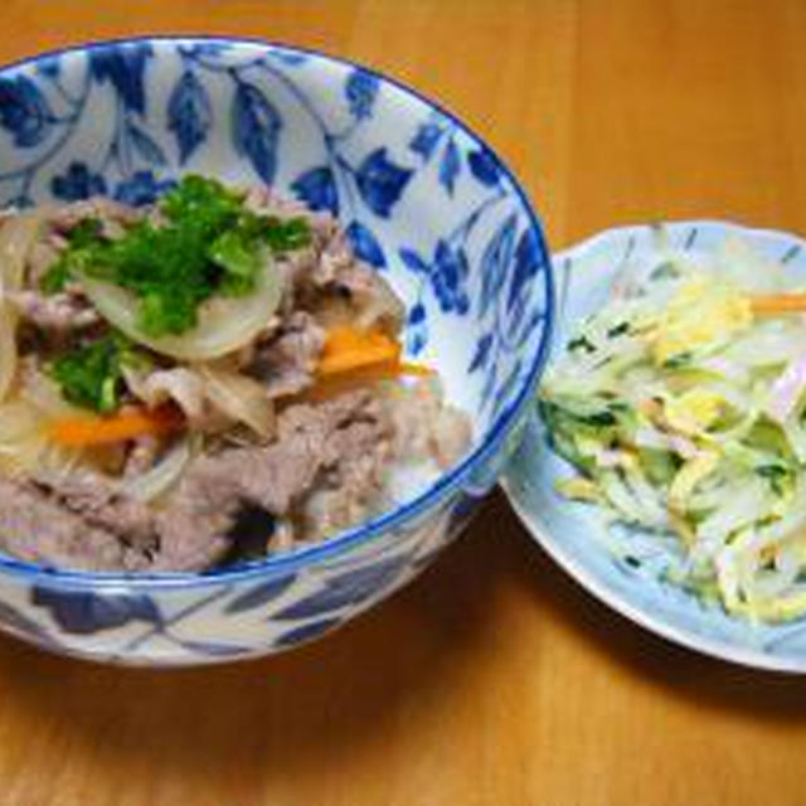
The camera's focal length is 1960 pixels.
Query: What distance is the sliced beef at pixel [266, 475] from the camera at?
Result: 419 mm
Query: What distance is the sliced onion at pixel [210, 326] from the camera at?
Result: 432 mm
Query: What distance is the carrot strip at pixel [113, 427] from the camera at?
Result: 432 mm
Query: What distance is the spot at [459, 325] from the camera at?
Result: 484 mm
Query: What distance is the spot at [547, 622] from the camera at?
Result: 456 mm
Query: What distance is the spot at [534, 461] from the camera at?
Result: 480 mm
